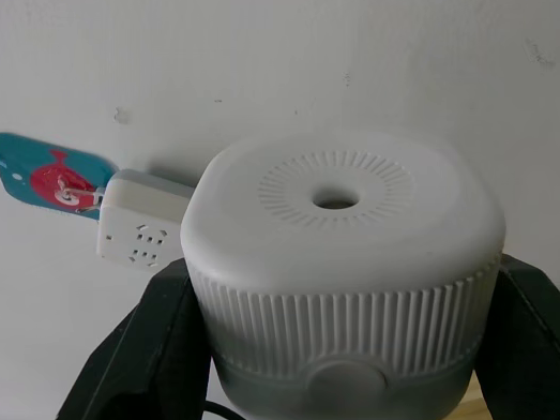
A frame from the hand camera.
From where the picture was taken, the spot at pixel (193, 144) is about 26.2 cm away.
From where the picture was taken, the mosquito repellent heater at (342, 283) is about 6.1 cm away.
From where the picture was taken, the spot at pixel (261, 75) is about 22.3 cm away.
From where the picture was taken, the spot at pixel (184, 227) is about 7.4 cm away.
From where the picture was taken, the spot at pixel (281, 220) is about 7.1 cm away.
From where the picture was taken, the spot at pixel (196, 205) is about 7.8 cm away.
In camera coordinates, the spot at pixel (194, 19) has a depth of 20.3 cm.
